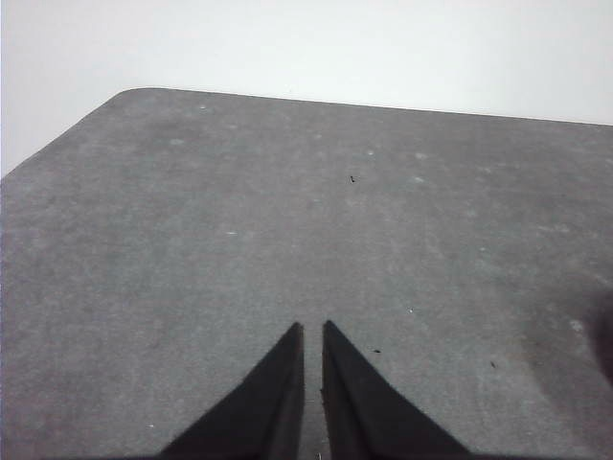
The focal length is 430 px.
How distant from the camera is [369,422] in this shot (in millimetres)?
74

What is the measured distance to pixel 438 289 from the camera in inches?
13.04

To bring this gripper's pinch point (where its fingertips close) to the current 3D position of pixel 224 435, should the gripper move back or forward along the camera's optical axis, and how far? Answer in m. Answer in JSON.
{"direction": "back", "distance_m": 0.051}

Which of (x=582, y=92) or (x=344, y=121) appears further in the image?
(x=582, y=92)

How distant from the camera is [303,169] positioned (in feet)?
1.619

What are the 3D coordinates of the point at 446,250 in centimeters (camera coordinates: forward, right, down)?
(37.7, 11.5, 1.7)

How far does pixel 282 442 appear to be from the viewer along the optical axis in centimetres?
8.7

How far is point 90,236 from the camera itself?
1.156 feet

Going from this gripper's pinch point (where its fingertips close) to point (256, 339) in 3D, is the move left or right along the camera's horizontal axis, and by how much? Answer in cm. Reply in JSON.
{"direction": "left", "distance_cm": 3.7}

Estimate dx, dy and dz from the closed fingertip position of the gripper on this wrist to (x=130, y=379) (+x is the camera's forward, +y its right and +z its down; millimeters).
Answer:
(121, -103, 53)

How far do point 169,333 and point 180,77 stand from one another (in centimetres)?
52.7

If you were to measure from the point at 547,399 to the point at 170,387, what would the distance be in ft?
0.708

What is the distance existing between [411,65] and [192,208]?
449mm

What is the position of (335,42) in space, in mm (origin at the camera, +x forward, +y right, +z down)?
(659, 33, -284)

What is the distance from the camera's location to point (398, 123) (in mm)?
656

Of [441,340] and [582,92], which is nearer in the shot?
[441,340]

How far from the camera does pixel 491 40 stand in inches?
25.87

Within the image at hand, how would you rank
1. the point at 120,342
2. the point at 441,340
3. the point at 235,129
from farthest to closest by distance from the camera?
the point at 235,129
the point at 441,340
the point at 120,342

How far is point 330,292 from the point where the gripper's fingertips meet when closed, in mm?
196

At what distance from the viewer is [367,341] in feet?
0.923

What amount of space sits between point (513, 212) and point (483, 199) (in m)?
0.033

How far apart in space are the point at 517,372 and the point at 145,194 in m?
0.344

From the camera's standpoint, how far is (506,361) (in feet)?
0.907

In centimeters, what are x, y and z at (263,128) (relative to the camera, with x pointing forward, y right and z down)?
(59.0, -6.8, -13.8)

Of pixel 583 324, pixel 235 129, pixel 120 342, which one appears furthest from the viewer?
pixel 235 129

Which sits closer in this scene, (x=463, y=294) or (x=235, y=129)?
(x=463, y=294)

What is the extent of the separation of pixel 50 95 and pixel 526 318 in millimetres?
743
